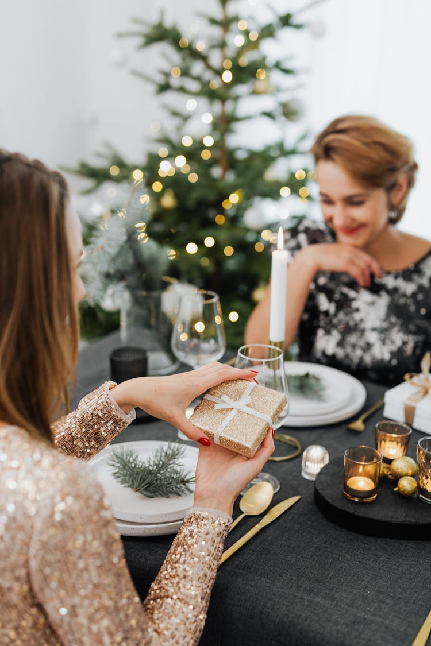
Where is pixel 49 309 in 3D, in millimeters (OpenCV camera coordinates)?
(-191, -15, 729)

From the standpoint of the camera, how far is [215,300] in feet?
4.21

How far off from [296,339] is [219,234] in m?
0.65

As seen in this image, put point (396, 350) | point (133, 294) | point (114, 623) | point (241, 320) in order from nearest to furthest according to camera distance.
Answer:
1. point (114, 623)
2. point (133, 294)
3. point (396, 350)
4. point (241, 320)

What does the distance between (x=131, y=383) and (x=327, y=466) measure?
14.2 inches

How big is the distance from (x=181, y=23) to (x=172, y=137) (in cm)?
103

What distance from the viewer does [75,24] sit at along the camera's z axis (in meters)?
3.61

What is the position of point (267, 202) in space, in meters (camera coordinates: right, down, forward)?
(0.25, -0.58, 3.01)

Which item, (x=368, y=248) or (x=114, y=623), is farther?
(x=368, y=248)

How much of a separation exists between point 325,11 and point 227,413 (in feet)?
8.18

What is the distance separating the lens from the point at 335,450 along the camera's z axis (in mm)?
1196

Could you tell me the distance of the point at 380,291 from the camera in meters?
1.83

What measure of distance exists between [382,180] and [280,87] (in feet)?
3.42

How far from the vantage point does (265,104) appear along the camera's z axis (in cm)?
337

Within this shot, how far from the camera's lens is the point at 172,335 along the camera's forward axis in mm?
1426

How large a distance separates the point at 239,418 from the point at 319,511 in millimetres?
217

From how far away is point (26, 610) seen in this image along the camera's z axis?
660 millimetres

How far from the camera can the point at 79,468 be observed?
666mm

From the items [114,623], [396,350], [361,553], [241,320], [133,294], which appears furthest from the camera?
[241,320]

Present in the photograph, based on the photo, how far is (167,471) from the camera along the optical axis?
1.02 m

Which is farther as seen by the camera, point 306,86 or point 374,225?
point 306,86

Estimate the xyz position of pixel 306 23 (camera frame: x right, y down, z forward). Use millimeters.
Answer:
(349, -1156, 2436)

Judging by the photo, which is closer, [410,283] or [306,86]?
[410,283]
